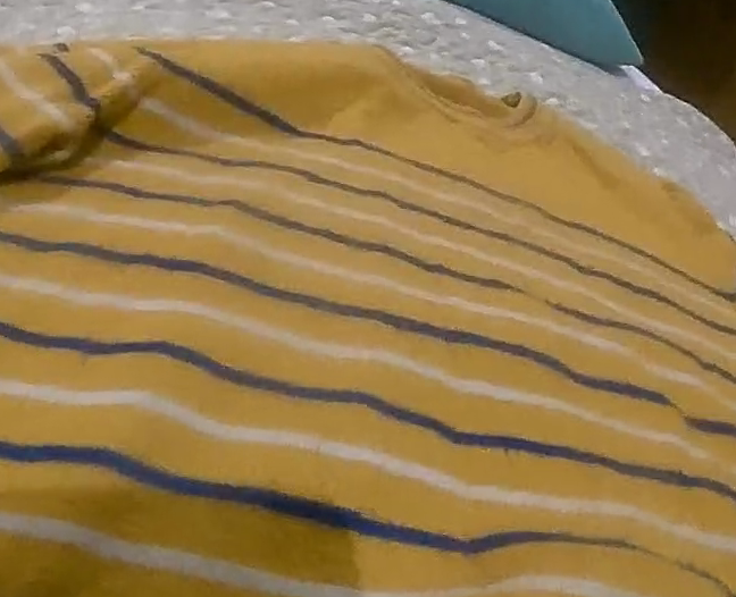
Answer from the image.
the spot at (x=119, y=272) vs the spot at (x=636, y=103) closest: the spot at (x=119, y=272)
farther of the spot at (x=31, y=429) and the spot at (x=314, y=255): the spot at (x=314, y=255)
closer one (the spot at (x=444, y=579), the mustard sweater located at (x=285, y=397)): the spot at (x=444, y=579)
